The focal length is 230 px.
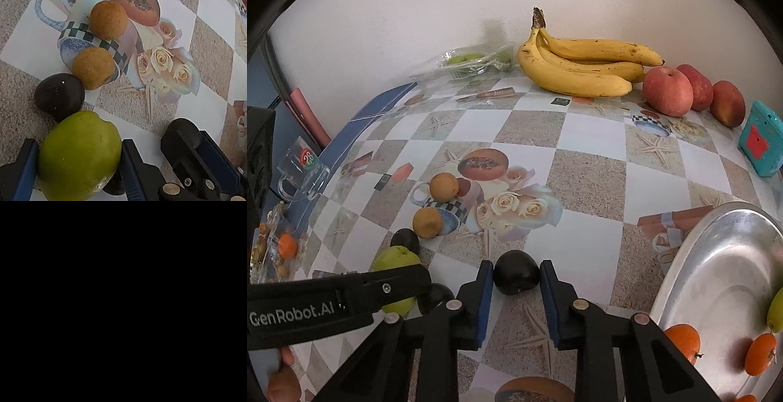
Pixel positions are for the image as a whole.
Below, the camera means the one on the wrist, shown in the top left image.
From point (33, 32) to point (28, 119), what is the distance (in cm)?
5.4

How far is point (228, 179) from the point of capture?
0.15 meters

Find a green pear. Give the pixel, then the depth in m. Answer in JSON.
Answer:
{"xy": [80, 158], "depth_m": 0.100}

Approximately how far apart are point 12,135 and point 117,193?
0.07 m

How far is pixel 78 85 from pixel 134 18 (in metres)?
0.08

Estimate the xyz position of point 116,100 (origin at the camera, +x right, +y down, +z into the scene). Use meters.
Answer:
(-0.005, 0.000, 0.155)

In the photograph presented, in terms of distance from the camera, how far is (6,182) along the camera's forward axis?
0.08m

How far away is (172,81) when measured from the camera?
0.18 metres

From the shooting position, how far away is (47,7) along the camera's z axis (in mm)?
136

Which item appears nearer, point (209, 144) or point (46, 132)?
point (46, 132)

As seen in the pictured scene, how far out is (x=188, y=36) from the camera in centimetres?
20.0

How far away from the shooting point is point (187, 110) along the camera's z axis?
188mm

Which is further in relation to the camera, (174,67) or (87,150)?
(174,67)

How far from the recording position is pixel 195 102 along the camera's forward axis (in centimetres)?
19.5

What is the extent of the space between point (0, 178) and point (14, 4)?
10.4 centimetres

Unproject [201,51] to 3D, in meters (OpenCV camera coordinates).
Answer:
(0.074, -0.044, 0.207)

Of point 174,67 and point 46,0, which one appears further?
point 174,67

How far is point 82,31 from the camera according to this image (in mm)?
147
